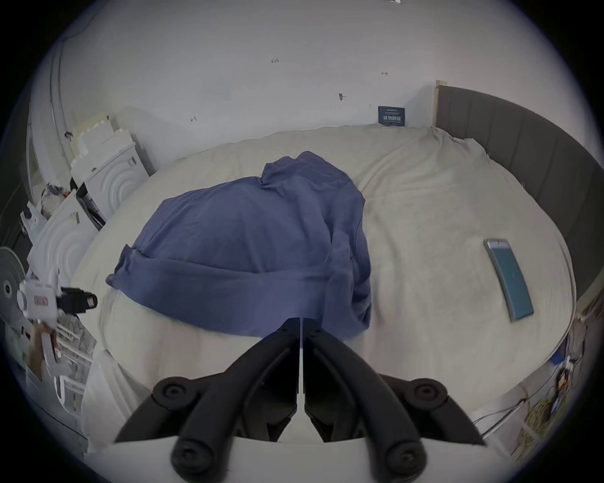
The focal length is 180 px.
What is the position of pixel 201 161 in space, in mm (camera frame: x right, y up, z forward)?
(-538, 432, 799)

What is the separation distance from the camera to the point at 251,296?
0.23 meters

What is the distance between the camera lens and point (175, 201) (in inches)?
19.84

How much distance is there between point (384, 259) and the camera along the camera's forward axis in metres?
0.24

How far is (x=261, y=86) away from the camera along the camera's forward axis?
0.78m

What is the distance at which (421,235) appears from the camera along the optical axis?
0.849ft

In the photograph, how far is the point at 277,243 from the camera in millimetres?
298

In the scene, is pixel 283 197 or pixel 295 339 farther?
pixel 283 197

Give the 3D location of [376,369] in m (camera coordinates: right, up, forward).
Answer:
(0.080, -0.138, 0.151)

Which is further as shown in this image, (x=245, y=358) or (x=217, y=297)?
(x=217, y=297)

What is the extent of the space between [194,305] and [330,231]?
246 mm

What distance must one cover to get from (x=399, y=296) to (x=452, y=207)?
0.25m

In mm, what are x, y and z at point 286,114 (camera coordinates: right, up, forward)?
(-96, 774, 906)

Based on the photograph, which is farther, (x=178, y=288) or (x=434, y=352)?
(x=178, y=288)

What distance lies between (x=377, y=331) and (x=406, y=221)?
0.659ft

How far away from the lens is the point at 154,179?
2.811 feet

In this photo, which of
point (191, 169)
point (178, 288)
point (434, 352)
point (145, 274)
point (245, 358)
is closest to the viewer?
point (245, 358)

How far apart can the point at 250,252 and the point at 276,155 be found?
17.53 inches

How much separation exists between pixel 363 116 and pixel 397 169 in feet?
2.43

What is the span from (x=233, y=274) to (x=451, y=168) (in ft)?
1.99

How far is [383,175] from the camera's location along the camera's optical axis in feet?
1.28

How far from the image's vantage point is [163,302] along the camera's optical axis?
0.796 ft

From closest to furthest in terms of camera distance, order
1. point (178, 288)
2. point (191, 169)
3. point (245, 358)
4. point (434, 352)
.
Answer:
point (245, 358)
point (434, 352)
point (178, 288)
point (191, 169)
